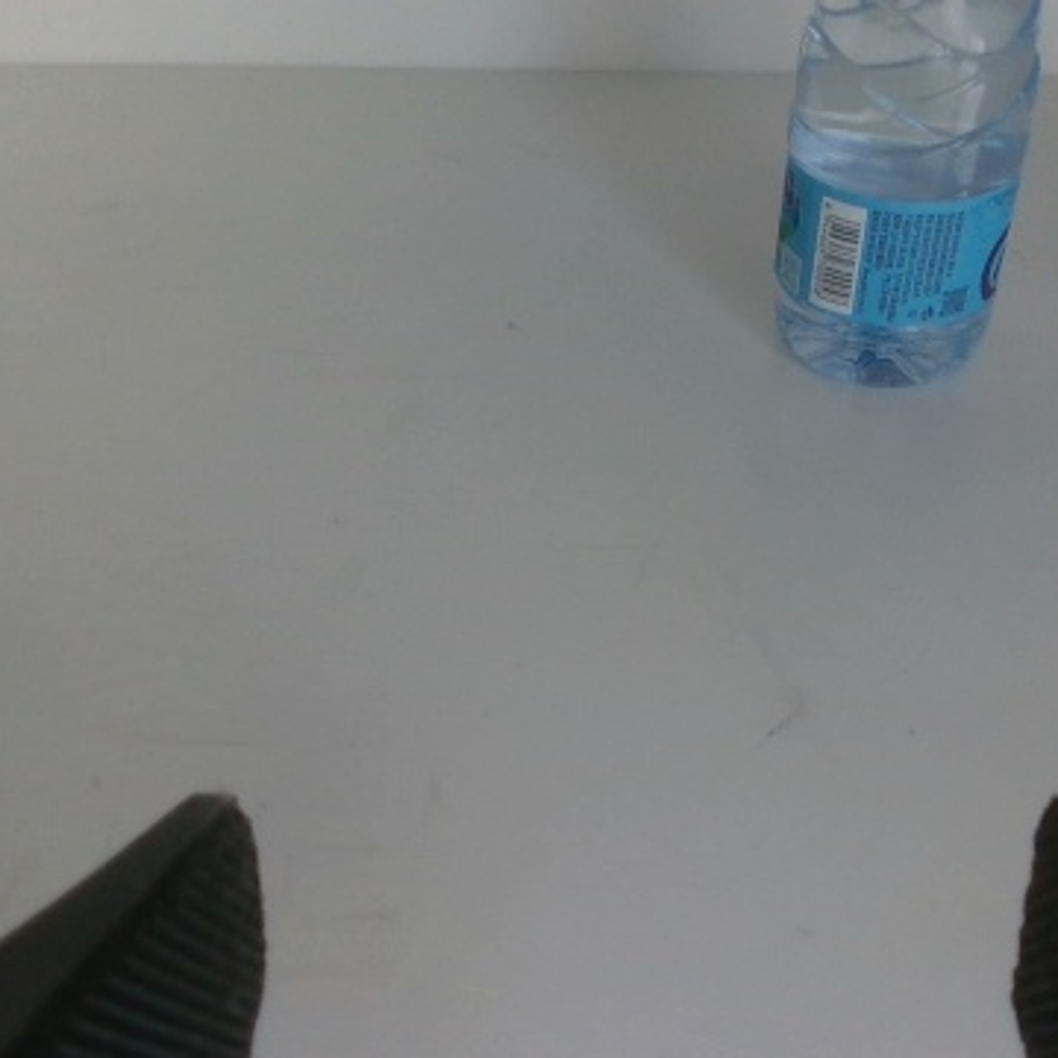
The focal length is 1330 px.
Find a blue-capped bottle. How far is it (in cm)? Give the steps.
Location: (921, 69)
Edges: (790, 169), (1014, 201)
Size in the image = √((1014 - 790)² + (201 - 169)²) = 226 px
Actual size ≈ 6.1 cm
Depth = focal length × actual size / size in the image = 1330 × 6.1 / 226 = 35.9 cm
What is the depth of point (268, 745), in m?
0.289
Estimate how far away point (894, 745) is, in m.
0.290
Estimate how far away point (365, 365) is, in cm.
40.5
